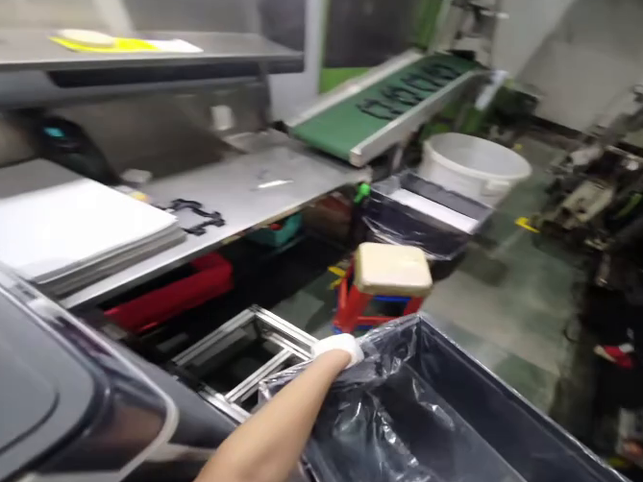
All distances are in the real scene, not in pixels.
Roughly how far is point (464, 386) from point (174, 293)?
110.8 cm

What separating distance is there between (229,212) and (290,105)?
867mm

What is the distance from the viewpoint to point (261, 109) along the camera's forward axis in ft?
5.141

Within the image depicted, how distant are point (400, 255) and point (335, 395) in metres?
0.805

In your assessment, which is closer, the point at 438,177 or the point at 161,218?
the point at 161,218

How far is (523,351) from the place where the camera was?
1495 mm

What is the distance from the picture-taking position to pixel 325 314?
1.654m

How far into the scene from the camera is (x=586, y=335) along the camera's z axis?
63.08 inches

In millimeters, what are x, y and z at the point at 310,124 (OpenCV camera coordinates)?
(-19, -631, 1456)

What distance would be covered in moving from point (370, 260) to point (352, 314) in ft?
1.103

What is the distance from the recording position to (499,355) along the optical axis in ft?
4.428

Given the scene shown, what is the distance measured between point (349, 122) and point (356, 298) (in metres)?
0.990

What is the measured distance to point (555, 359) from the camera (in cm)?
156.2

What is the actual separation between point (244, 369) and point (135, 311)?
1.711 ft

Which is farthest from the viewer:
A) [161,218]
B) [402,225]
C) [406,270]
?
[402,225]

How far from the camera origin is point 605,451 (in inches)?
31.80

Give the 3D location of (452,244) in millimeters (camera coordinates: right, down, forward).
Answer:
(616, 22, 1391)

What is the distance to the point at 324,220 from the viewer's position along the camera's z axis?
183.1cm

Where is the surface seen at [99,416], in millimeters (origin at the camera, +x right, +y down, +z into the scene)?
(-129, 140, 202)

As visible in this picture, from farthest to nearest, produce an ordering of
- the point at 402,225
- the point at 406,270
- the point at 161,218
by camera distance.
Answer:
the point at 402,225 → the point at 406,270 → the point at 161,218

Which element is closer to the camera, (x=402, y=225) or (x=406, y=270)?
(x=406, y=270)

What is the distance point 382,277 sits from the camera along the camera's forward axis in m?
1.229
